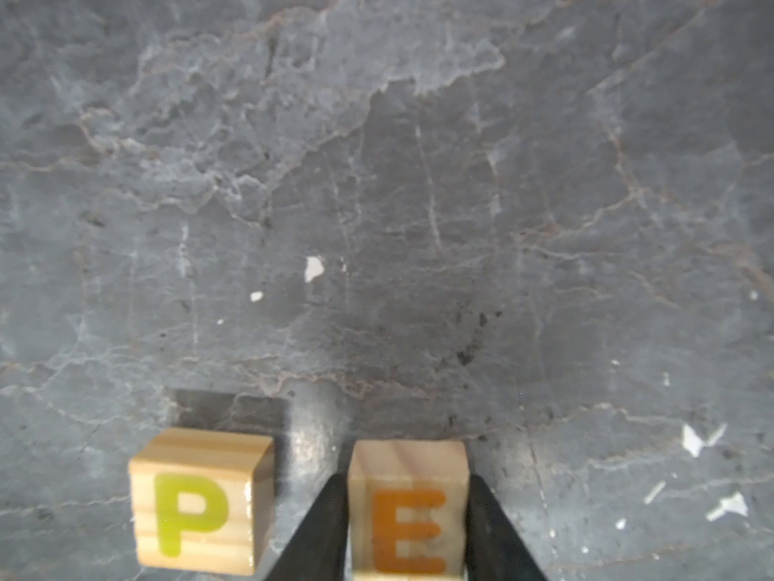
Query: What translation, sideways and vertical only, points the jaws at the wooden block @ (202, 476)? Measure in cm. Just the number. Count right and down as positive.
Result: -5.0, -1.7
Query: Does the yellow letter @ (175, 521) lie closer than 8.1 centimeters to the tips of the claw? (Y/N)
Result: Y
